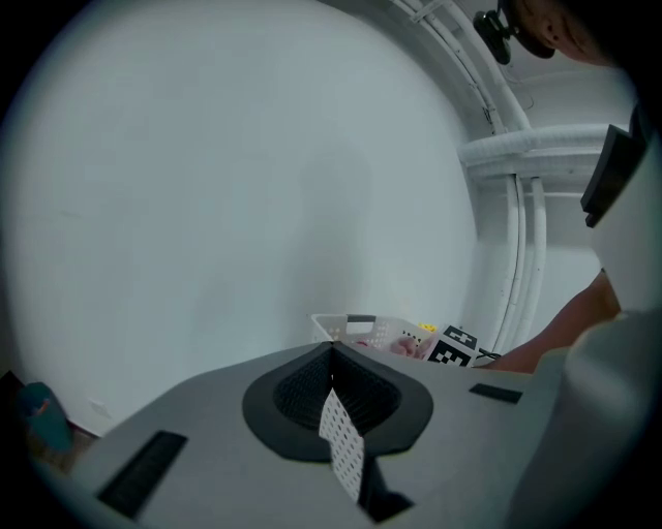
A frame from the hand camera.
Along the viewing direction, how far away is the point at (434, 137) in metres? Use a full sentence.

Seen from the camera, the point at (434, 137) lies at a depth of 0.61 m.

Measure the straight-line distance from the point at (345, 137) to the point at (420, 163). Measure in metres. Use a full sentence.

A straight line from the point at (345, 137) to the point at (420, 163) would be 0.39 m long.

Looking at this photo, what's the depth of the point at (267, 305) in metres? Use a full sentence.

The point at (267, 305) has a depth from the camera of 0.35 m.

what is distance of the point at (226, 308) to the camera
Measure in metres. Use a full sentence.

The point at (226, 308) lies at roughly 0.30 m from the camera.

